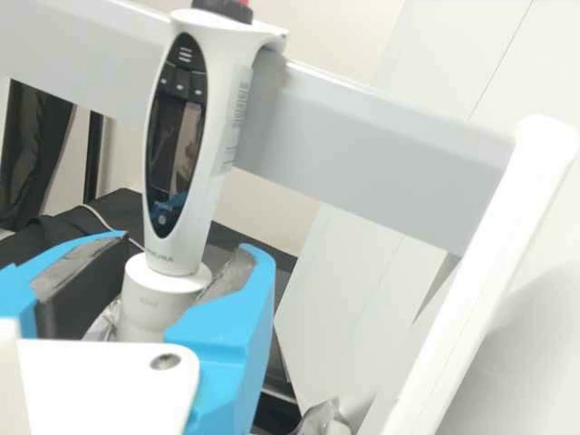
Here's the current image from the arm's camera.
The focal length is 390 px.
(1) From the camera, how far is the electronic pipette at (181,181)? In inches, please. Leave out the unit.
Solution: 6
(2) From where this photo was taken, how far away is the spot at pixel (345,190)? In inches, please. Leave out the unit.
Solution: 7
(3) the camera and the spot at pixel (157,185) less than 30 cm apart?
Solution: Yes.
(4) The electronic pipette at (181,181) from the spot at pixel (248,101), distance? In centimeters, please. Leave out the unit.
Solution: 5
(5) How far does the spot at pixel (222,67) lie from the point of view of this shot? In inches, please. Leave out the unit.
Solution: 5
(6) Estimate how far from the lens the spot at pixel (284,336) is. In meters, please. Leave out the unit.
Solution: 0.48
